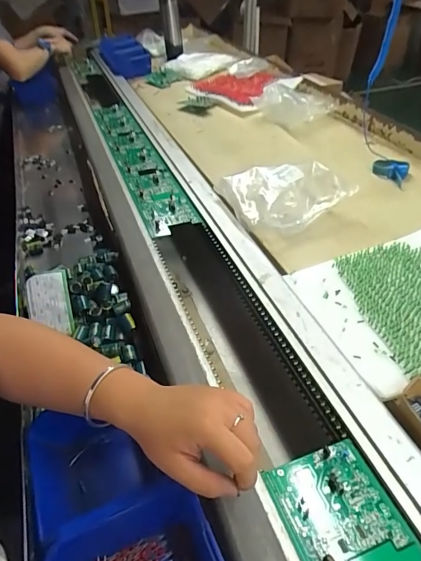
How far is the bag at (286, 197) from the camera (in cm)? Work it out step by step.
Endpoints: (225, 200), (358, 187)
True size ≈ 22.0 cm
Apparent size = sqrt((358 - 225)^2 + (200 - 187)^2) = 134 px
Focal length ≈ 400 px
Distance from the camera = focal length * true size / apparent size = 400 * 22.0 / 134 = 65.7 cm
